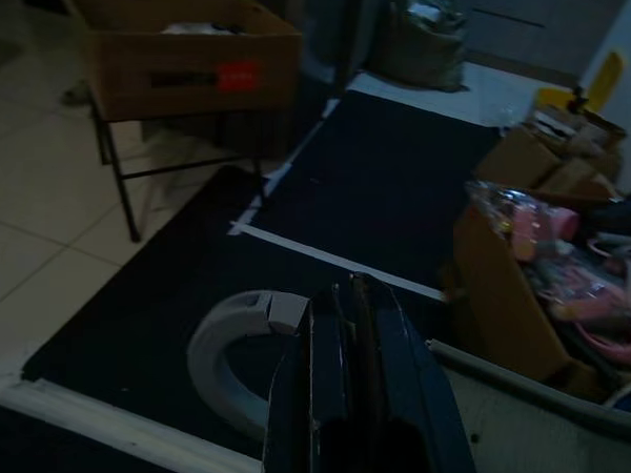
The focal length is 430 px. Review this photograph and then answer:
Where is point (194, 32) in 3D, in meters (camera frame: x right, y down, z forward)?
(-0.286, -0.482, 1.001)

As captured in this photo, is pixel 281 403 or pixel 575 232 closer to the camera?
pixel 281 403

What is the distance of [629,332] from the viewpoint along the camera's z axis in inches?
28.47

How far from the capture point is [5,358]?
0.893 metres

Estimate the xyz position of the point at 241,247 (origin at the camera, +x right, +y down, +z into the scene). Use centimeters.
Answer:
(-20.8, 3.1, 121.0)

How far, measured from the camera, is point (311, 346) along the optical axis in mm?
76

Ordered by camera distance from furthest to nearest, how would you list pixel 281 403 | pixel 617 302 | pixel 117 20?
pixel 117 20 > pixel 617 302 > pixel 281 403

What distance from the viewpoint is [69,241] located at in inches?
45.57

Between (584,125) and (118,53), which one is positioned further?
(584,125)

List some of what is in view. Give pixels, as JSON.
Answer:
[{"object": "ring", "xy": [230, 342]}]

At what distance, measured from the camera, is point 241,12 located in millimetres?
1141

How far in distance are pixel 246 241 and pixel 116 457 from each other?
618mm

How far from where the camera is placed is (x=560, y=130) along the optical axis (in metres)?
1.290

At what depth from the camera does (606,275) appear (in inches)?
31.56

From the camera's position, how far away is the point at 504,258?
853 millimetres

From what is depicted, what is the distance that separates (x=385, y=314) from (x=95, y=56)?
92.4 centimetres

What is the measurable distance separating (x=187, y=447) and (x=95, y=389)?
0.755ft

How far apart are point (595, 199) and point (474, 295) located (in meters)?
0.375
